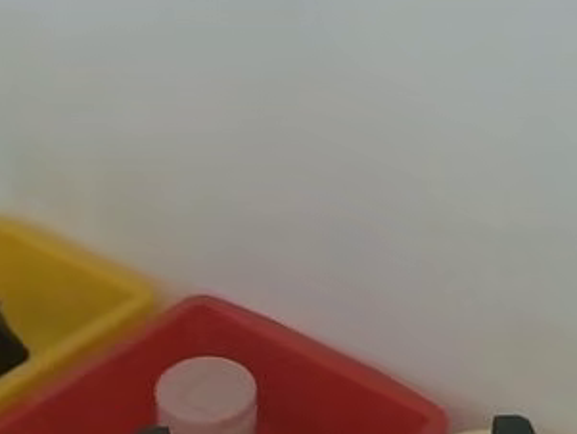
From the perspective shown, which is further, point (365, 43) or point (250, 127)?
point (250, 127)

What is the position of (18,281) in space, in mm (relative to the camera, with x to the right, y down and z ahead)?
(-188, 45, 526)

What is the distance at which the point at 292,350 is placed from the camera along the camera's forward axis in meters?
0.422

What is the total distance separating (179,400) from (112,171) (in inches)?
7.07

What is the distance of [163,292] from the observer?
49.7cm

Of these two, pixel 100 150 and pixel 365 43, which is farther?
pixel 100 150

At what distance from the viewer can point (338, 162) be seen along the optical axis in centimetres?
39.0

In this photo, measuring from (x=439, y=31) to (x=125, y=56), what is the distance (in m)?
0.192

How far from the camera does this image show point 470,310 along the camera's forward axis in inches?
14.95

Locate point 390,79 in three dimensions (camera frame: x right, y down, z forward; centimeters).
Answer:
(4.7, -6.3, 35.5)

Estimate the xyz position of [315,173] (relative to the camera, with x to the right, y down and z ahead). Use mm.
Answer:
(14, -22, 401)

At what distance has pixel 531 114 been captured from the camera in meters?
0.323

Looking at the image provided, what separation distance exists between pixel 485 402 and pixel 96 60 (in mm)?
295

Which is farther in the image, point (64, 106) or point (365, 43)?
point (64, 106)

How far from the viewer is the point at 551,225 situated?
1.108 ft

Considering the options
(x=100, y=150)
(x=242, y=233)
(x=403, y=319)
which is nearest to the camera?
(x=403, y=319)

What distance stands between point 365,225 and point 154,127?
142 mm

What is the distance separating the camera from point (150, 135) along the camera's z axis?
1.490 feet

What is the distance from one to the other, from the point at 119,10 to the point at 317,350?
21.9cm

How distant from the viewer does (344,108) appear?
376 mm

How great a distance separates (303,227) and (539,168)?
0.137 m

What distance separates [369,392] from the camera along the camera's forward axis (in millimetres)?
396

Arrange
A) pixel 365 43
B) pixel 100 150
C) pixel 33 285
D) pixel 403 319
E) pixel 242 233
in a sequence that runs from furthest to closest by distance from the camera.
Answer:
pixel 33 285
pixel 100 150
pixel 242 233
pixel 403 319
pixel 365 43
